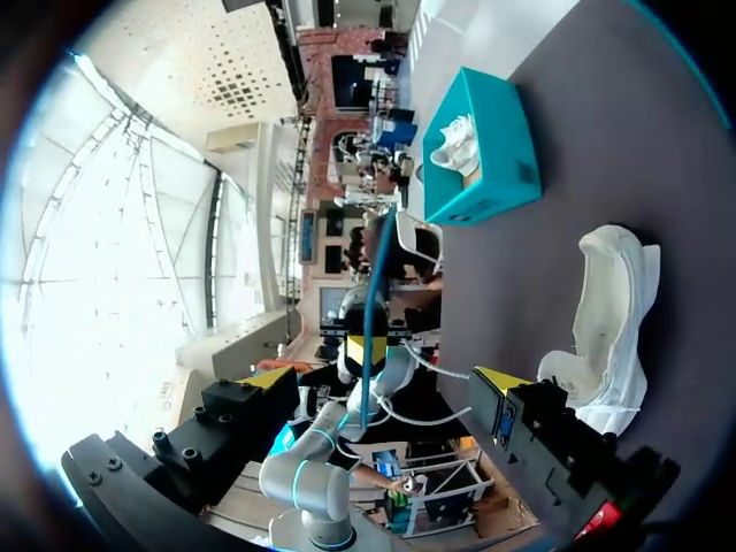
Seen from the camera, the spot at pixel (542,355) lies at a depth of 375 millimetres.
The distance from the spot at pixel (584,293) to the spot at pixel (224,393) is 324 millimetres.
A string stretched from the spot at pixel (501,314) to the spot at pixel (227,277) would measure 8462 millimetres.
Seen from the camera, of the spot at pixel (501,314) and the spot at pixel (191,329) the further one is the spot at pixel (191,329).
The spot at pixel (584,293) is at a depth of 211 millimetres.
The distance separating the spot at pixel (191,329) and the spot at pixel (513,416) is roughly 8019 millimetres.
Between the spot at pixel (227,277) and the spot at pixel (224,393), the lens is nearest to the spot at pixel (224,393).
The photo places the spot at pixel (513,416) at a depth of 66 millimetres.
